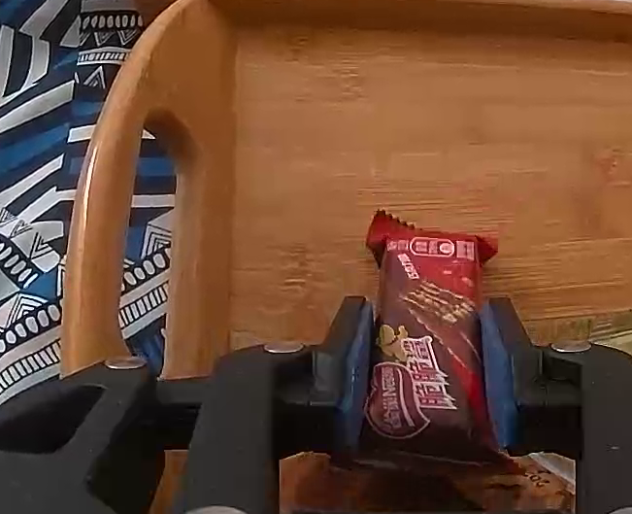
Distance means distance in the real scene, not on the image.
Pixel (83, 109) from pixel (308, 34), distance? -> I'd say 0.088 meters.
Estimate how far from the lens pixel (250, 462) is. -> Maybe 0.077 meters.
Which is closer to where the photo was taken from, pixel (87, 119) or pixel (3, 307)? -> It's pixel (3, 307).
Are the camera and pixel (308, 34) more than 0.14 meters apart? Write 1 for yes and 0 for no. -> 1
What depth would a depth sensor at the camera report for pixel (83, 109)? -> Somewhere near 0.243 meters.
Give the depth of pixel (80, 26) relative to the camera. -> I'd say 0.263 meters.
